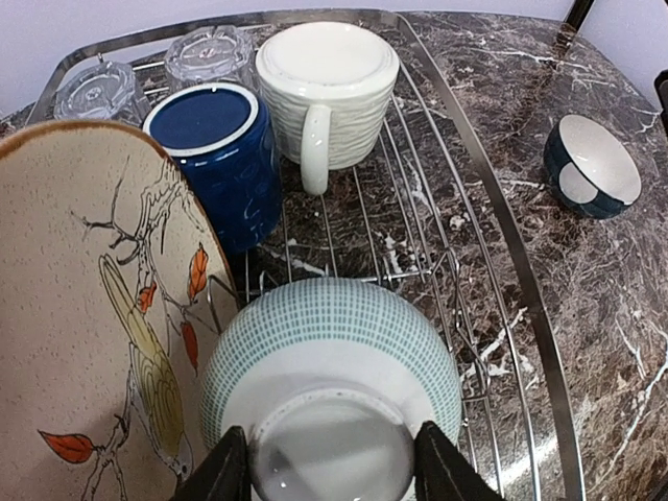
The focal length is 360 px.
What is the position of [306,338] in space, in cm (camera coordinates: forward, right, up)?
(10.8, -0.6, -2.7)

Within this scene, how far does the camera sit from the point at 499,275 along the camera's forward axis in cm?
27.9

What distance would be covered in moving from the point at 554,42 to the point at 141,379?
77.3cm

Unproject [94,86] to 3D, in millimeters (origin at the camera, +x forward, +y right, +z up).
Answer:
(205, -169, 121)

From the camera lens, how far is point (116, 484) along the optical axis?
86mm

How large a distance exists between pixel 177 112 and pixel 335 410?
0.186 metres

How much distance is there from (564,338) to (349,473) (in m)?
0.261

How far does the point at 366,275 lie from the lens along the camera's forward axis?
0.273 meters

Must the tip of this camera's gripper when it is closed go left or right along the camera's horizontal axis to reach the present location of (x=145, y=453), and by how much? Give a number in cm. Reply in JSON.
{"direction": "left", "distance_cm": 7.0}

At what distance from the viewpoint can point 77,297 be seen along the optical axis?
9.7 centimetres

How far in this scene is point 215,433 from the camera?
0.356ft

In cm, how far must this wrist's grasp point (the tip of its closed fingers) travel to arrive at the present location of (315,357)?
2.6

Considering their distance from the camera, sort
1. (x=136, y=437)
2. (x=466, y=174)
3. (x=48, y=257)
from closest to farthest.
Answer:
(x=48, y=257) → (x=136, y=437) → (x=466, y=174)

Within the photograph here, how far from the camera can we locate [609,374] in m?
0.239

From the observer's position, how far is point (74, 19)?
1.063 feet

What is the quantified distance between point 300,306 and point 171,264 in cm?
8.8

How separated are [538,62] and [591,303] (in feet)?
1.334

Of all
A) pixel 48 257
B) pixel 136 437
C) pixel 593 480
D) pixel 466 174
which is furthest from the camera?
pixel 466 174

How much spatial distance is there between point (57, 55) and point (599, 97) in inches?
32.76

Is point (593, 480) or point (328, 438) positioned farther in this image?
point (593, 480)

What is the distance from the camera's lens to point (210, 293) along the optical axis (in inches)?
7.81

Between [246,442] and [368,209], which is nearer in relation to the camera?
[246,442]

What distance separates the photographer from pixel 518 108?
0.383m

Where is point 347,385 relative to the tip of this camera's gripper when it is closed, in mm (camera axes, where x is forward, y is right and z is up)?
(2, 4, 17)

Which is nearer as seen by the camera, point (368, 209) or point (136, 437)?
point (136, 437)

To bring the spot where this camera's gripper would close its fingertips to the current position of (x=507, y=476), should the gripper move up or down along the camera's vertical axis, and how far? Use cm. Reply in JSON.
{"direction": "down", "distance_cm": 11.2}

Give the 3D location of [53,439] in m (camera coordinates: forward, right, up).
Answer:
(0.070, -0.075, -0.052)
